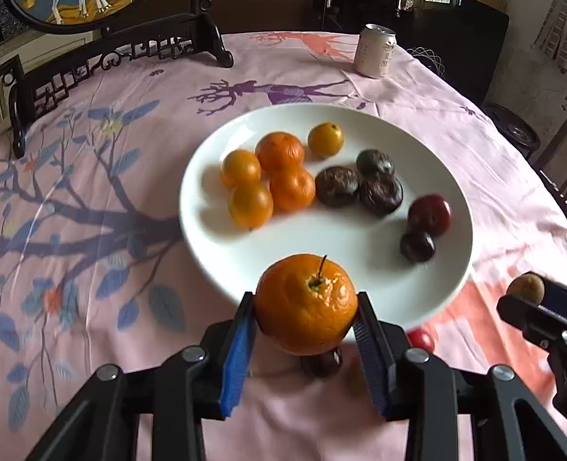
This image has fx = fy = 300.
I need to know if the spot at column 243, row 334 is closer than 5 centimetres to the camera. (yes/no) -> No.
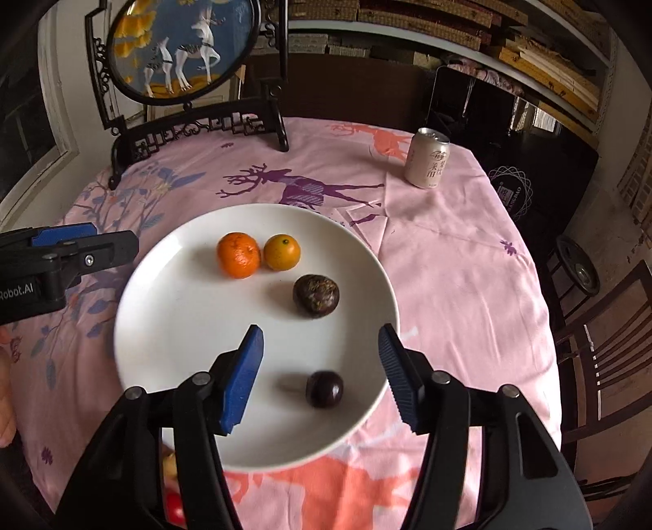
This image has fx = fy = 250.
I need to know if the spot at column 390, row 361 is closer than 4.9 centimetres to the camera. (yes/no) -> No.
